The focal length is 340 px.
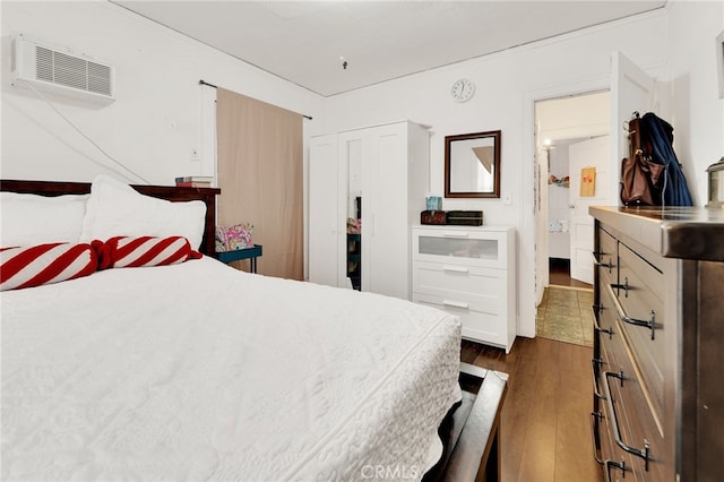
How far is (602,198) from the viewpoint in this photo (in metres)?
4.69

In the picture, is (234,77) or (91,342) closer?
(91,342)

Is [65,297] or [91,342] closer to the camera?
[91,342]

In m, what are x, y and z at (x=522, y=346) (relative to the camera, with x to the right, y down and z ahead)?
(1.33, 0.88, 2.78)

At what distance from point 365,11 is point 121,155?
2.01m

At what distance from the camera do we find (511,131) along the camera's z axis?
298cm

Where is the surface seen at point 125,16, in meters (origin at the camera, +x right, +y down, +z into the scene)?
(-1.67, -1.59, 2.37)

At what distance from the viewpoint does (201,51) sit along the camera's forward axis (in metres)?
2.84

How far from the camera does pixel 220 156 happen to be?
9.80ft

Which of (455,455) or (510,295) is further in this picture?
(510,295)

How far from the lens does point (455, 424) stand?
113 centimetres

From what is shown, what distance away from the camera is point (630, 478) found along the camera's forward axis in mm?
827

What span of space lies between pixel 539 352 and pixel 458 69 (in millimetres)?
2635

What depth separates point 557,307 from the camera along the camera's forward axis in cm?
383

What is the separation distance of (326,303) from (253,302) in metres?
0.26

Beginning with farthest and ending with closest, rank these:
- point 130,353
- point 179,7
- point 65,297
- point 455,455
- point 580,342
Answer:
point 580,342, point 179,7, point 65,297, point 455,455, point 130,353

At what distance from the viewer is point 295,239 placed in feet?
12.2

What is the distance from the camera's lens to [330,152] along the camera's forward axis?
3516 millimetres

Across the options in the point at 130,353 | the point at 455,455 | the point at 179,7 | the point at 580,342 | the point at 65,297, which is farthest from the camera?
the point at 580,342

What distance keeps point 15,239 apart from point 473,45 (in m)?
3.30

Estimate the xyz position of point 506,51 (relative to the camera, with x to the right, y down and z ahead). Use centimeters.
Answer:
(127, -167, 297)

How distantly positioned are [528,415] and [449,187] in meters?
2.09

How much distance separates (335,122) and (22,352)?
375 centimetres
